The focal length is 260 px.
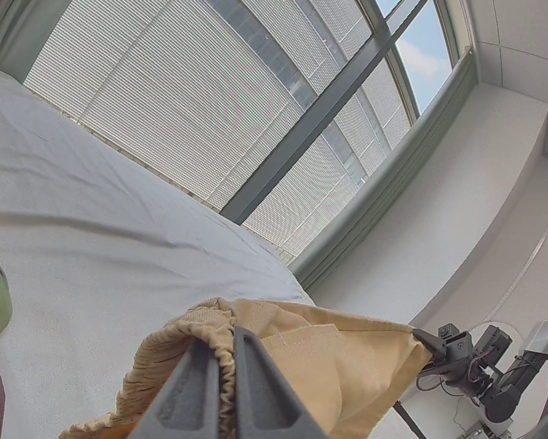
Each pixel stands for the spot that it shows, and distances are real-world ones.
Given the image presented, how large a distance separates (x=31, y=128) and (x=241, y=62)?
103.0 centimetres

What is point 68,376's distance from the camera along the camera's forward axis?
0.732ft

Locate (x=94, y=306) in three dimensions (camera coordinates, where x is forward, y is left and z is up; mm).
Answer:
(337, 282, -149)

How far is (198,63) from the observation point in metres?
1.060

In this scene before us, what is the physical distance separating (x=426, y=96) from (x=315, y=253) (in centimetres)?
164.6

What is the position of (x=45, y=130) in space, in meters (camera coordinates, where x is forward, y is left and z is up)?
(0.557, 0.703, 0.273)

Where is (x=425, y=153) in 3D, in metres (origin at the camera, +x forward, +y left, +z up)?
(2.063, -1.333, 0.539)

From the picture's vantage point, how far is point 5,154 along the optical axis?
34.9 centimetres

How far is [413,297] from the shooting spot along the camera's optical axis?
5.946ft

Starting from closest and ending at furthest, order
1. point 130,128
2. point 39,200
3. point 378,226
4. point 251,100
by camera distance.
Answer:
1. point 39,200
2. point 130,128
3. point 251,100
4. point 378,226

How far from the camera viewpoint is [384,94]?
1.714 metres

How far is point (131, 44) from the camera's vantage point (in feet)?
2.765

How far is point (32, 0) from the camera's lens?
43.6cm

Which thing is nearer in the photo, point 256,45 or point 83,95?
point 83,95

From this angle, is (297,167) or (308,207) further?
(308,207)

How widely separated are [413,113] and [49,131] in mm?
2394

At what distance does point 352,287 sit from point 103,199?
6.434 feet

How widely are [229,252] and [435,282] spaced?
159.9 centimetres

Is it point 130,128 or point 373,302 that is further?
point 373,302

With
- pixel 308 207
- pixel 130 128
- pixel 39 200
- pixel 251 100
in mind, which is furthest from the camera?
pixel 308 207

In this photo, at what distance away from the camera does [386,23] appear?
1.407 m

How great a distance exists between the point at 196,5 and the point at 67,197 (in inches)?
41.42

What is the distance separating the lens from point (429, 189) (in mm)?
2046
